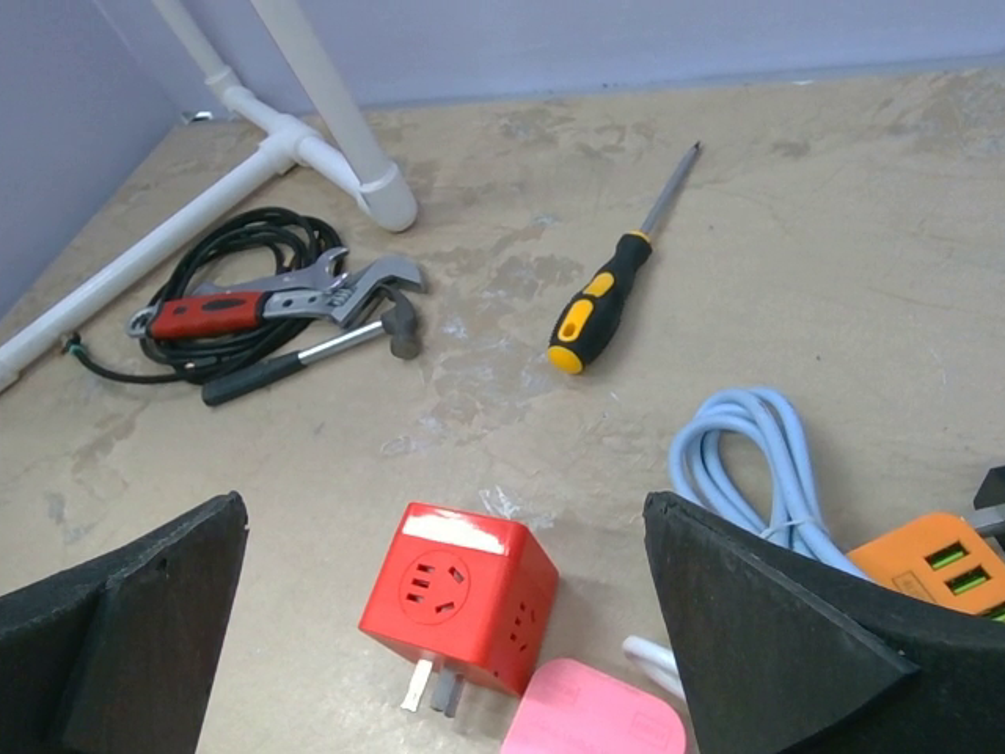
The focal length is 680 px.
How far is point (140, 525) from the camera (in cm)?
44.5
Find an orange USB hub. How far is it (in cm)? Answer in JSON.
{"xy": [933, 561], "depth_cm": 23.5}
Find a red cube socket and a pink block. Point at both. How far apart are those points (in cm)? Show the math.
Red cube socket: at (457, 611), depth ≈ 26.6 cm
Pink block: at (586, 713), depth ≈ 26.7 cm
Gap across the image ≈ 6.5 cm
Depth gap = 26.7 − 26.6 = 0.1 cm
Total distance = √(gap across the image² + depth gap²) = √(6.5² + 0.1²) = 6.5 cm
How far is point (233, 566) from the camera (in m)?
0.138
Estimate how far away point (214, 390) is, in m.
0.478
